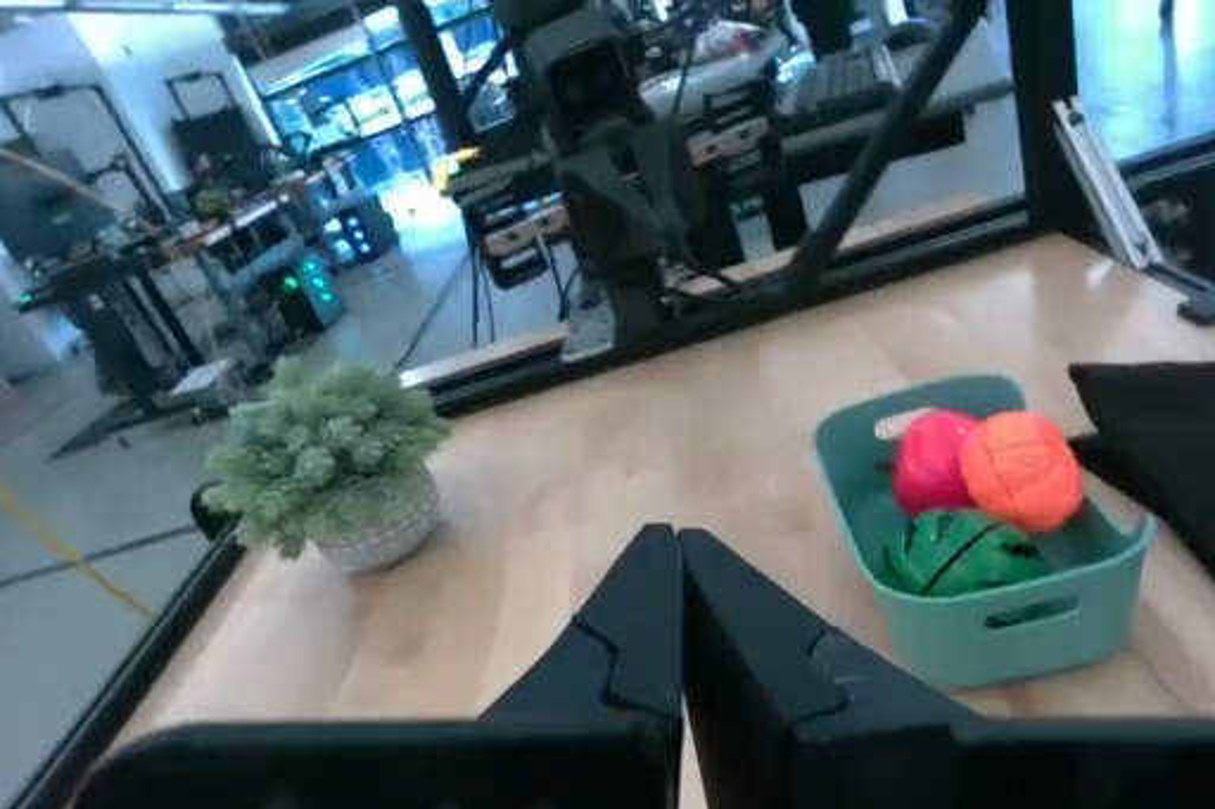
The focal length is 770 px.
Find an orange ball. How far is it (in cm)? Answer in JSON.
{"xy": [1021, 470], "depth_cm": 31.0}
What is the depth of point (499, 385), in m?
0.725
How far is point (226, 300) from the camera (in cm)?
431.1
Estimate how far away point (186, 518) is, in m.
2.996
